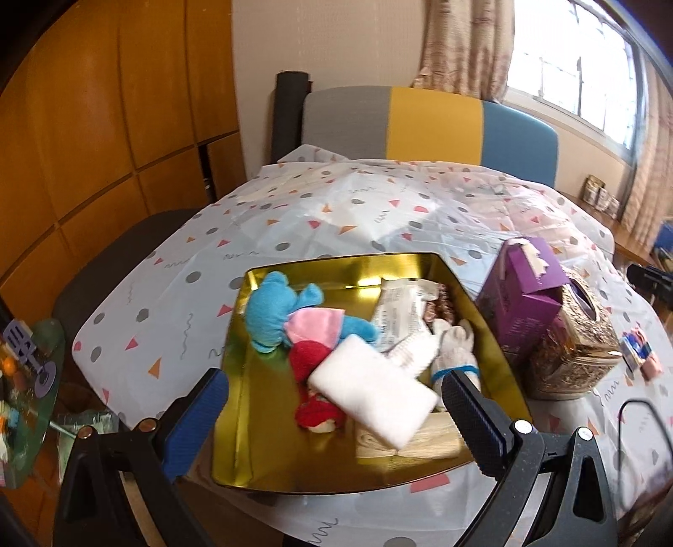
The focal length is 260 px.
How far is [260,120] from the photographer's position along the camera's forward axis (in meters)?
1.198

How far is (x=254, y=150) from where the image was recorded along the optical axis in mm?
1333

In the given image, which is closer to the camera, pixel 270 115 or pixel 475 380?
pixel 475 380

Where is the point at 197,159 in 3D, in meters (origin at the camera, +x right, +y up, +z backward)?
(-0.666, 0.655, -1.002)

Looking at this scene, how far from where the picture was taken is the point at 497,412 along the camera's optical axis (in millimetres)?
71

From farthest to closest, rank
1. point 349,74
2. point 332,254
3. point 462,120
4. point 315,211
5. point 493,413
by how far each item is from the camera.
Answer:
point 349,74 > point 462,120 > point 315,211 > point 332,254 > point 493,413

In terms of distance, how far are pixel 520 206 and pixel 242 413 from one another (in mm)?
817

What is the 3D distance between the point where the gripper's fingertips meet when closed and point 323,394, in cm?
8.3

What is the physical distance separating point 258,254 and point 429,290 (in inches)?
12.26

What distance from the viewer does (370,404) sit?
19.3 centimetres

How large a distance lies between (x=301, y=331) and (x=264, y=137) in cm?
142.3

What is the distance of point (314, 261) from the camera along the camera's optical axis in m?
0.354

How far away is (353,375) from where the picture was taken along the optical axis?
203mm

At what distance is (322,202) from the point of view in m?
0.580

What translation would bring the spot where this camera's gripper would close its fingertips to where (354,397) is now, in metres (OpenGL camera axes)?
(0.016, -0.048, -0.064)

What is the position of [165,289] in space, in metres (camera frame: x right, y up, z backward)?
(-0.313, 0.009, -0.405)

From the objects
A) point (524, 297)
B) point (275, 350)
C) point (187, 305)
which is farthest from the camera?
point (187, 305)

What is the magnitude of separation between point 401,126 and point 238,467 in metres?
1.109

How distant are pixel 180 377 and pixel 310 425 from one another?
0.614ft

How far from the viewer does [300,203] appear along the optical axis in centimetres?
57.4

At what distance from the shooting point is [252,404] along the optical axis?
24.8cm

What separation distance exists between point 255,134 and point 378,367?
1538 mm

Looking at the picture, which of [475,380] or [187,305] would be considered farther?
[187,305]

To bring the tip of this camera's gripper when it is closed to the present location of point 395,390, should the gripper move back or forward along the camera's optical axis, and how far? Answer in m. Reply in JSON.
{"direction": "forward", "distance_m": 0.069}

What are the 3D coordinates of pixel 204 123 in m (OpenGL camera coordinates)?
(-0.646, 0.852, -0.960)

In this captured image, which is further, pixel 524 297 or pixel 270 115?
pixel 270 115

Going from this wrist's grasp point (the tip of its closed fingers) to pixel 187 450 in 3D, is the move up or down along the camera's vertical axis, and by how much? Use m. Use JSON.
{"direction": "down", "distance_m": 0.020}
